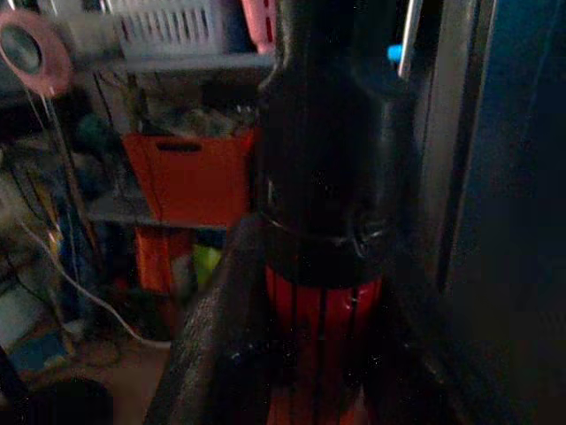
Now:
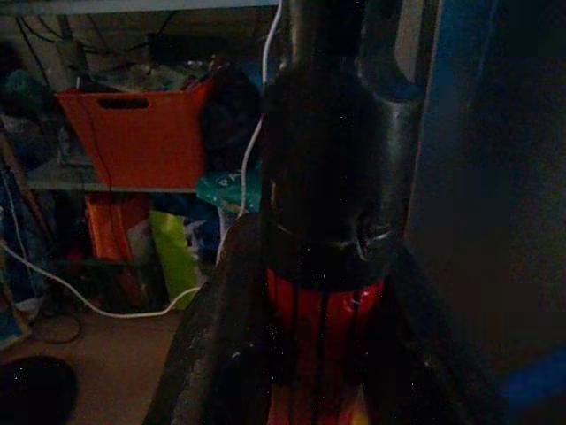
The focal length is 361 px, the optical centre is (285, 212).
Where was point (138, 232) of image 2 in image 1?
[181, 265]
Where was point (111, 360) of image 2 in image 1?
[147, 389]
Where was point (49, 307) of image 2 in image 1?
[93, 331]
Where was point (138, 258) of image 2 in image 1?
[179, 290]
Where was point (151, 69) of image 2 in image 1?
[204, 114]
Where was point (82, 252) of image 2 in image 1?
[128, 280]
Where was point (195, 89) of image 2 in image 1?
[243, 135]
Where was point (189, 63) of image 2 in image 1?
[239, 109]
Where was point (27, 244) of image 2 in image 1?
[80, 270]
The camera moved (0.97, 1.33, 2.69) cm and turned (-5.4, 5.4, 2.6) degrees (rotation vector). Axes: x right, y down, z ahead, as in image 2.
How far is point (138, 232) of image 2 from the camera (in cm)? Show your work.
In image 1: (181, 265)
Lens distortion: small
With the camera's turn undone = (181, 265) rotated by (5.4, -5.4, -2.6) degrees = (146, 237)
Parallax in x = 146 − 138 = 8 px, too small to triangulate
Estimated depth ≈ 85.2 cm
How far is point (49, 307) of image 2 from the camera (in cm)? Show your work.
In image 1: (93, 331)
Lens distortion: small
With the camera's turn undone = (93, 331) rotated by (5.4, -5.4, -2.6) degrees = (58, 309)
Parallax in x = 58 − 49 = 9 px, too small to triangulate
Estimated depth ≈ 100.4 cm
